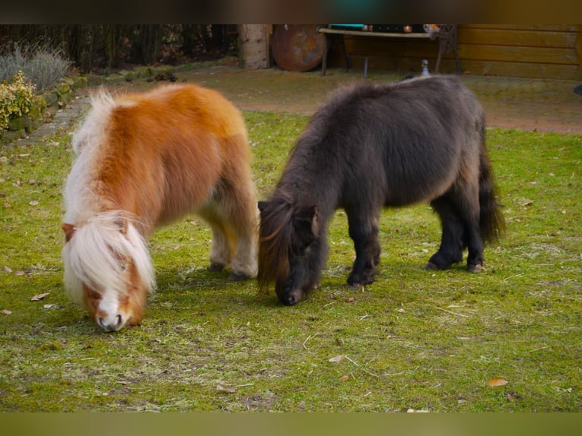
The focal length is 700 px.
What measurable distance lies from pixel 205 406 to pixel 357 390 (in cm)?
86

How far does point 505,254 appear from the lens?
643cm

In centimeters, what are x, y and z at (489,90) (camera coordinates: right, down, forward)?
(364, -235, 1282)

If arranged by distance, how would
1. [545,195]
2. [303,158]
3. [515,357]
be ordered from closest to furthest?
[515,357] → [303,158] → [545,195]

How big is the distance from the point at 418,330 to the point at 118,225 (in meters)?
2.14

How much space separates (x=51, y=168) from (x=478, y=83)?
796cm

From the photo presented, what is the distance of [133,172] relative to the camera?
4.82m

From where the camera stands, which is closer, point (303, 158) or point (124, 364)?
point (124, 364)

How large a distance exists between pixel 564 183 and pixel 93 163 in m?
5.87

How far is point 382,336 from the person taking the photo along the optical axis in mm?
4743

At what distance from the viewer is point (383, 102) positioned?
5.61 metres

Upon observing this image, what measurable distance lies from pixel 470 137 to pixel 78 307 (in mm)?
3462

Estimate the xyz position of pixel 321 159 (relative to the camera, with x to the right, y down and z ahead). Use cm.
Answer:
(23, -44, 523)

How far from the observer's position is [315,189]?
514 centimetres

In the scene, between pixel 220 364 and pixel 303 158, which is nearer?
pixel 220 364

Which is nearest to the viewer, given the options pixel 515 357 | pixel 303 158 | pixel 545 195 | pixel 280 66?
pixel 515 357

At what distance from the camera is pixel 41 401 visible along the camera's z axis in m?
3.87

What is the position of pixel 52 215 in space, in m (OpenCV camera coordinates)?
(-2.67, -0.03, 7.82)

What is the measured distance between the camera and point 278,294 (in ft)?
17.1

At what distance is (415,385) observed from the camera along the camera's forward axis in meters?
3.98

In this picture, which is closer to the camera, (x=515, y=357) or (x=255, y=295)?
(x=515, y=357)

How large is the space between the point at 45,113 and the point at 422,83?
300 inches

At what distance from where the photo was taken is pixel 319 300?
543 cm
